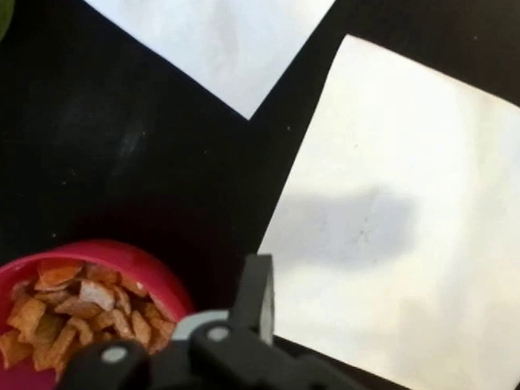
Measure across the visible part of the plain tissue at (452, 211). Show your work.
Real size ≈ 17.1 cm
Edges: (382, 377), (501, 99)
Apparent size = √((501 - 382)² + (377 - 99)²) = 302 px
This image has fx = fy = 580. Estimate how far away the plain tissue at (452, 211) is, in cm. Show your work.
Depth = focal length × real size / apparent size = 580 × 17.1 / 302 = 32.8 cm
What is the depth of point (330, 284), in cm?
32.2
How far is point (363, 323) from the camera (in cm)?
33.0
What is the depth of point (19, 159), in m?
0.311
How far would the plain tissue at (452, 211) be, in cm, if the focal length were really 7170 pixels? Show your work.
Depth = focal length × real size / apparent size = 7170 × 17.1 / 302 = 406.0 cm
